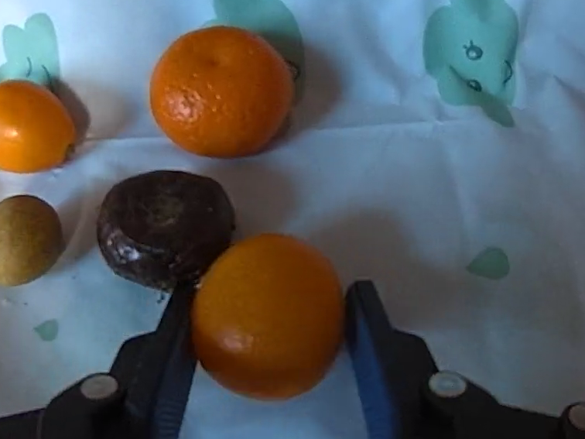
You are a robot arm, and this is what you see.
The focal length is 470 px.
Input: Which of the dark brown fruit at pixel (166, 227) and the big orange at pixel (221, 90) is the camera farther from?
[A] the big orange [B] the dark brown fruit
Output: [A] the big orange
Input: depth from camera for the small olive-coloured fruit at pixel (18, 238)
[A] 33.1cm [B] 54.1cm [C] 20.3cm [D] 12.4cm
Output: [D] 12.4cm
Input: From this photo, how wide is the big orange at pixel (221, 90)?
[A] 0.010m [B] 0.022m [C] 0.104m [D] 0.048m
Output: [D] 0.048m
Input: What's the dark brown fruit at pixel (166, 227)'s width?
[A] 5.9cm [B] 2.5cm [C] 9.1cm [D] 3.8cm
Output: [D] 3.8cm
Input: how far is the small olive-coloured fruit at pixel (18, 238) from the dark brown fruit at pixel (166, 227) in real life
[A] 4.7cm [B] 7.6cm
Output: [A] 4.7cm
